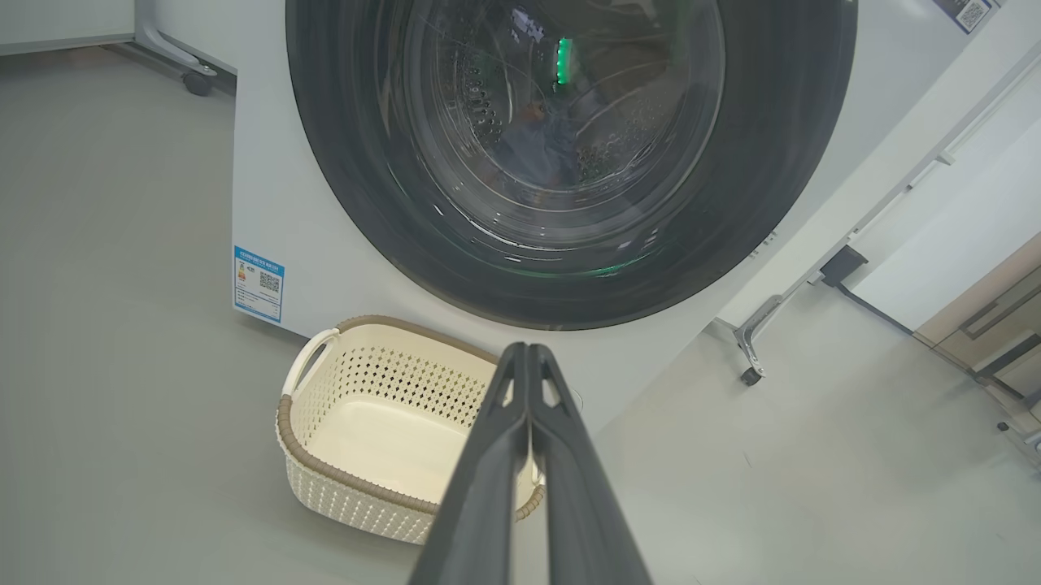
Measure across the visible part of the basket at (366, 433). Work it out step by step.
True size ≈ 21.2 cm
Opposite edges: (332, 519), (410, 323)
Size in the image = √((410 - 332)² + (519 - 323)²) = 211 px
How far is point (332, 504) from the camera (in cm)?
35.3
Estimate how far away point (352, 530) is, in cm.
40.1
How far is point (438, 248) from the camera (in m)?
0.42
